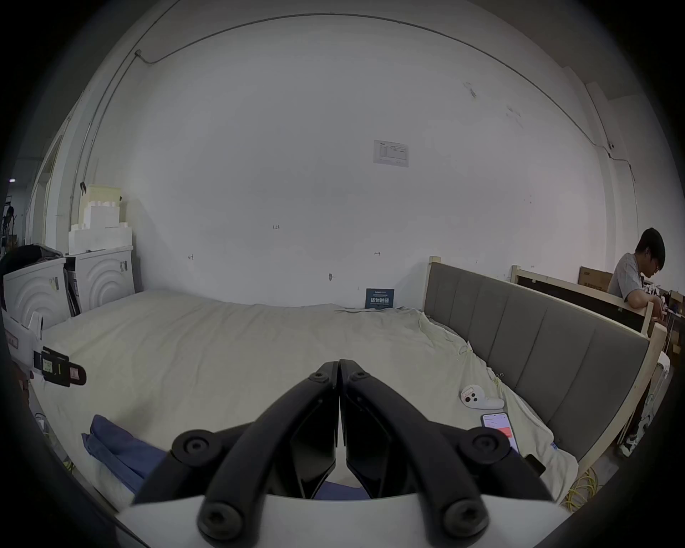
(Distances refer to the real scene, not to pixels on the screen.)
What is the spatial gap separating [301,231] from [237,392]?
917 millimetres

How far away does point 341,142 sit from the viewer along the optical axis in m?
1.065

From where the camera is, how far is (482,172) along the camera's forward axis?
1113 mm

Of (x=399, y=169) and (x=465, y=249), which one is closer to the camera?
(x=399, y=169)

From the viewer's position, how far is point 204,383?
43.0 cm

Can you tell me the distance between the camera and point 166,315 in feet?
2.501

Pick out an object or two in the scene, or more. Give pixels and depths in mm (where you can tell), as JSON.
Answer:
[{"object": "white controller", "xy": [478, 398], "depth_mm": 385}, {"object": "phone", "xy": [503, 426]}, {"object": "shirt", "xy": [119, 453]}, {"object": "grey headboard", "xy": [537, 334]}, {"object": "seated person", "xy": [633, 275]}]

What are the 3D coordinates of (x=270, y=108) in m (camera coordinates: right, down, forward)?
(-0.475, -1.100, 0.989)

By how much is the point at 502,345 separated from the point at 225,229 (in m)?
1.486

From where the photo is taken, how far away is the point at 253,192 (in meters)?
1.096

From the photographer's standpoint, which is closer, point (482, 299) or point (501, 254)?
point (482, 299)

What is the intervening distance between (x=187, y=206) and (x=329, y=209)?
39.28 inches

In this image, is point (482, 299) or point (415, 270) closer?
point (482, 299)

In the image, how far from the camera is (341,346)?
0.722 meters

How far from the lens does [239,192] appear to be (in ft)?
3.575

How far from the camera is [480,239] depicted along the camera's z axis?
1.204 meters

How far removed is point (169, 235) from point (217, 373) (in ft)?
4.018

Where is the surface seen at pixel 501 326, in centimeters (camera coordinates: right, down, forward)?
(50.5, 16.4, 50.3)
